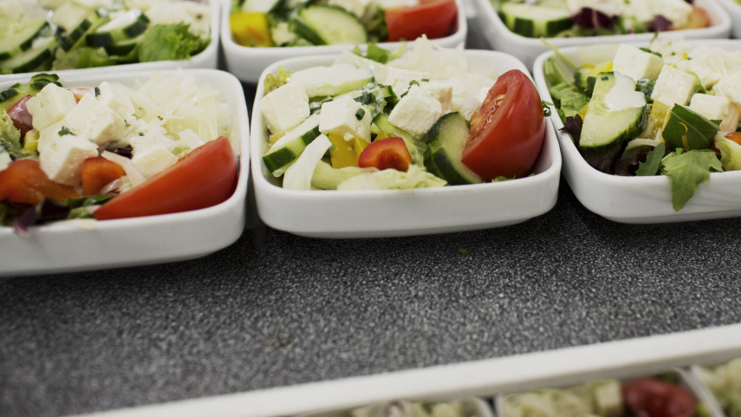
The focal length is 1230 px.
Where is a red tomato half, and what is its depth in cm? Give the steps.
Pixel: (181, 185)
Edges: (94, 218), (236, 162)
Size in the image = √((236 − 94)² + (218 − 162)²) = 153 px
Real size ≈ 6.0 cm
Depth = focal length × real size ÷ size in the image = 1230 × 6.0 ÷ 153 = 48.2 cm
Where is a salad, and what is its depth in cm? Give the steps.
Pixel: (399, 121)
Edges: (265, 126), (542, 120)
Size in the image = √((542 − 265)² + (126 − 120)²) = 277 px
Real size ≈ 11.7 cm
Depth = focal length × real size ÷ size in the image = 1230 × 11.7 ÷ 277 = 52.0 cm
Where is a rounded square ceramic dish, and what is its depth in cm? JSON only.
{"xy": [722, 183], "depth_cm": 50.3}
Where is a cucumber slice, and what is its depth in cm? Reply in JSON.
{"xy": [5, 35], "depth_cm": 58.6}
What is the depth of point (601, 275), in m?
0.50
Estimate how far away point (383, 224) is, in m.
0.49
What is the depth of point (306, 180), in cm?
49.8
